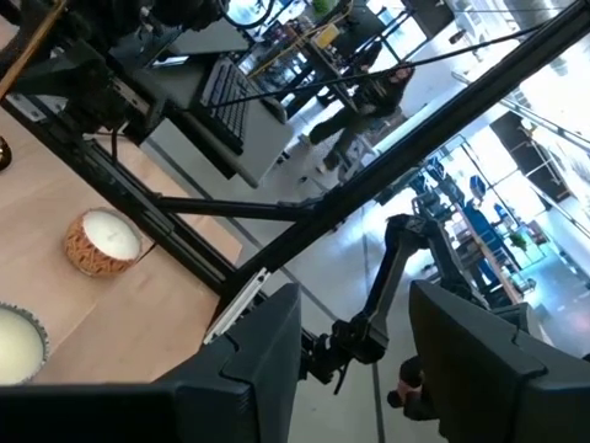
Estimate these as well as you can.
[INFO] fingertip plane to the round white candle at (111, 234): 239 millimetres
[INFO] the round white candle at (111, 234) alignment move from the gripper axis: 197 millimetres to the left and 76 millimetres down
